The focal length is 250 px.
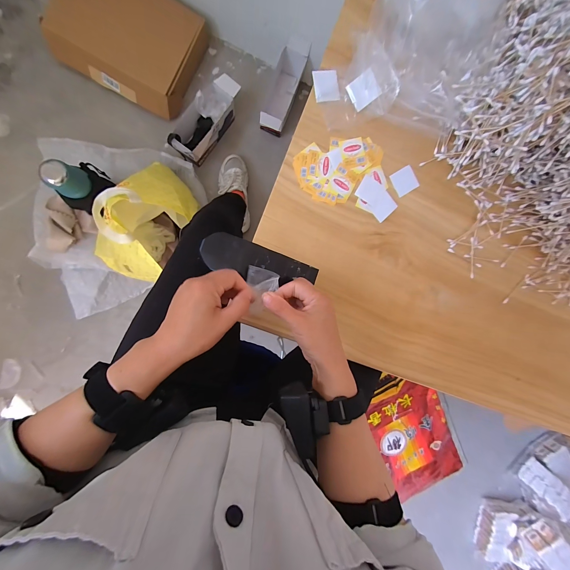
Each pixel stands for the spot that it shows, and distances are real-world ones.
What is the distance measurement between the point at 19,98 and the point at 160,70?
18.64 inches

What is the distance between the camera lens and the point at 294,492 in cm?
19.6

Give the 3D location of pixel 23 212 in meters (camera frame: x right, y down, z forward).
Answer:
(-0.810, -0.224, 0.772)

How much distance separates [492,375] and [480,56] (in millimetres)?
539

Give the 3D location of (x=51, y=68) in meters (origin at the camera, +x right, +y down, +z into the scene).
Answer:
(-0.730, -0.676, 0.780)

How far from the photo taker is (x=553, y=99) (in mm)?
328

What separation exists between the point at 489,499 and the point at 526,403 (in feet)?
3.43

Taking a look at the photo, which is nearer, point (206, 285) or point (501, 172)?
point (206, 285)

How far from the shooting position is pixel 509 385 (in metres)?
0.46

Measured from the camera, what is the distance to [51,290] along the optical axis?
0.79 m

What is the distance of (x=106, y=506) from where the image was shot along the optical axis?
0.451 ft

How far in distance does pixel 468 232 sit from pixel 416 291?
5.60 inches

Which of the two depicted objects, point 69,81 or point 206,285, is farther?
point 69,81

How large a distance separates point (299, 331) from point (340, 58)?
1.398 ft

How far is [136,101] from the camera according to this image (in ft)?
2.62

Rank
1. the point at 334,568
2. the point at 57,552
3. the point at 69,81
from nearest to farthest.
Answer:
the point at 57,552
the point at 334,568
the point at 69,81

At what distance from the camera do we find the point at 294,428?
0.26 meters

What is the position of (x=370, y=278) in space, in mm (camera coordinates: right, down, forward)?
(140, -11, 409)

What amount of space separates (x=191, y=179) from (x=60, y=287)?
53.9 centimetres

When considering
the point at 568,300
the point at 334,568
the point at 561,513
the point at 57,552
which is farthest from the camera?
the point at 561,513

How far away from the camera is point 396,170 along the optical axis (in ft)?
1.36

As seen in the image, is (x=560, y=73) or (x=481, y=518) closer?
(x=560, y=73)

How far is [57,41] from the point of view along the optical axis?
715 mm
